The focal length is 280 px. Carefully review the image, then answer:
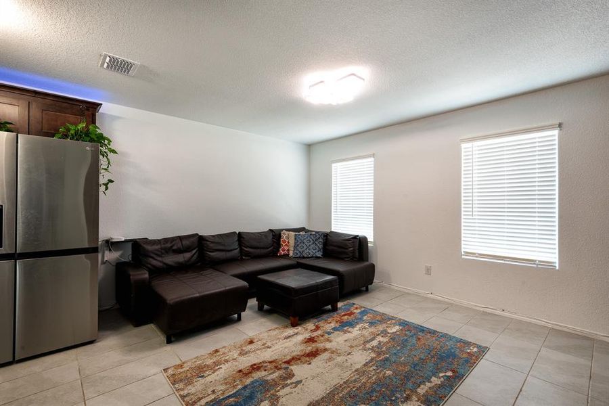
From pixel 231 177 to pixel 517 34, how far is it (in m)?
3.92

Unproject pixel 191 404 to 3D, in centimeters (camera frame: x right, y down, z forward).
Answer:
(-73, 130, 179)

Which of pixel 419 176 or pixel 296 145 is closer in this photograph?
pixel 419 176

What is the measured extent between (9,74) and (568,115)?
18.6ft

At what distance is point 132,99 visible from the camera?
334 cm

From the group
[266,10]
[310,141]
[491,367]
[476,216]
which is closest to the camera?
[266,10]

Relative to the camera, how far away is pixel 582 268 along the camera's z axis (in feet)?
9.22

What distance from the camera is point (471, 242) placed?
3.59m

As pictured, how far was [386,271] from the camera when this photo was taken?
4.45 m

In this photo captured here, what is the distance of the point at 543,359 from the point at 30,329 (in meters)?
4.29

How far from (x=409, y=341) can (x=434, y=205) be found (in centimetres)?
200

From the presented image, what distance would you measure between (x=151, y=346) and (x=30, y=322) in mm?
960

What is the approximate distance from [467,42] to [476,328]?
2.73 metres

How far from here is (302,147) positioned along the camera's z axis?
577 cm

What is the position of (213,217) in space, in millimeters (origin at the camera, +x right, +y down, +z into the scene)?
(-1462, 234, 4457)

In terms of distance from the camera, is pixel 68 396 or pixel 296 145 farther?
pixel 296 145

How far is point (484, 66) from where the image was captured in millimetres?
2541

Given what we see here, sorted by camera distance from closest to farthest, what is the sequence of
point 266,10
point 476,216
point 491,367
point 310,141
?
point 266,10
point 491,367
point 476,216
point 310,141

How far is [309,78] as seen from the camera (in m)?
2.80

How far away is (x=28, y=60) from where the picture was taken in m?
2.46

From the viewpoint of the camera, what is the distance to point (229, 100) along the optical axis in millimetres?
3383

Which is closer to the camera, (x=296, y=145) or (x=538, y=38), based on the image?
(x=538, y=38)

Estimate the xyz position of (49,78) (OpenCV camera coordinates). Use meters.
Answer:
(-2.59, -1.26, 2.82)
